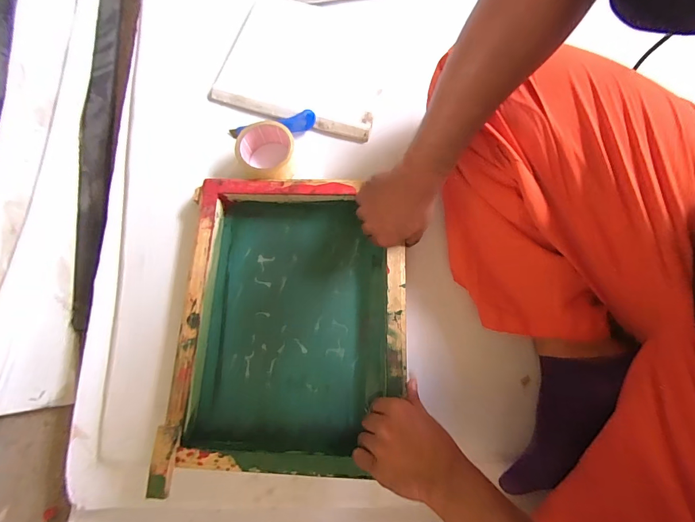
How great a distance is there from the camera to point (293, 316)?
0.52 m

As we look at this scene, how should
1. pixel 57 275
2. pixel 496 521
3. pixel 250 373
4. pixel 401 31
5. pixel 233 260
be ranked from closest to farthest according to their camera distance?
pixel 496 521, pixel 250 373, pixel 233 260, pixel 57 275, pixel 401 31

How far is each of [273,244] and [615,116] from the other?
0.46 meters

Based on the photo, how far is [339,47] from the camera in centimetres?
70.1

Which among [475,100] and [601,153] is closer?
[475,100]

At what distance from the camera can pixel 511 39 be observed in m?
0.31

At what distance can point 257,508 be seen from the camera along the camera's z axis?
47.1cm

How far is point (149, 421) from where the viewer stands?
500 millimetres

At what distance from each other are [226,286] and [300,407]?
206 millimetres

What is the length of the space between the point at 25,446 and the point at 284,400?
0.42m

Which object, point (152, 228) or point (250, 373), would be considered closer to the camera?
point (250, 373)

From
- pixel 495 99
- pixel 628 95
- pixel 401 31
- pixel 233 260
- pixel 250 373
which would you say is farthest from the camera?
pixel 401 31

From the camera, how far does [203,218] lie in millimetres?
529

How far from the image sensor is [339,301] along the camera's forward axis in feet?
1.73

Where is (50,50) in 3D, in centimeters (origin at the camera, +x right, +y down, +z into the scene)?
(-59.0, -41.8, 71.4)

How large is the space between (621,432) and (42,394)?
0.79m

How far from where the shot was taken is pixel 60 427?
0.56 m

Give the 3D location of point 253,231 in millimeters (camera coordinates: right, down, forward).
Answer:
(-147, -45, 561)

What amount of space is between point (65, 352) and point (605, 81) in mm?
827

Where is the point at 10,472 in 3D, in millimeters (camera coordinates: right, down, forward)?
(-508, 319, 541)

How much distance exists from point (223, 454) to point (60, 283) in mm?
417

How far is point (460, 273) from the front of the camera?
0.51 m

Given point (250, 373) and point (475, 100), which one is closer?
point (475, 100)
